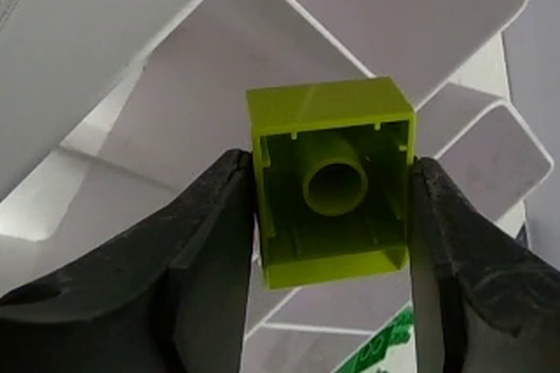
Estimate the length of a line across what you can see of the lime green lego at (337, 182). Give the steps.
Physical span ≈ 4.2 cm
Endpoints: (329, 82), (345, 278)
Span in pixels = √((345 − 329)² + (278 − 82)²) = 197 px
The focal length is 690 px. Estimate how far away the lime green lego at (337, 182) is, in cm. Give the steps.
Distance from the camera = focal length × physical span / span in pixels = 690 × 4.2 / 197 = 14.7 cm
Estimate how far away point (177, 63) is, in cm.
25.5
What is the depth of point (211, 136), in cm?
23.6
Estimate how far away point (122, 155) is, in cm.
25.1
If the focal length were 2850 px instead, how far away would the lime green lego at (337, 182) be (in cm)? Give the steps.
Distance from the camera = focal length × physical span / span in pixels = 2850 × 4.2 / 197 = 60.8 cm
